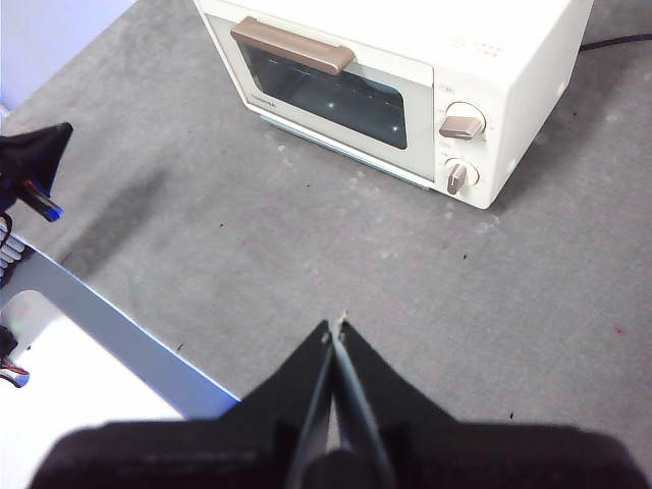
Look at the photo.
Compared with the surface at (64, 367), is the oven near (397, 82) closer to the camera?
yes
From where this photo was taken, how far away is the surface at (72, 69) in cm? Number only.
80.9
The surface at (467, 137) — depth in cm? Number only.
38.8
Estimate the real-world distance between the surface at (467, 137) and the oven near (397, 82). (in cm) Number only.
8.2
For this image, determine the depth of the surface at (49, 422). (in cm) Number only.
49.4
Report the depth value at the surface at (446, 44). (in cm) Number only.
37.4
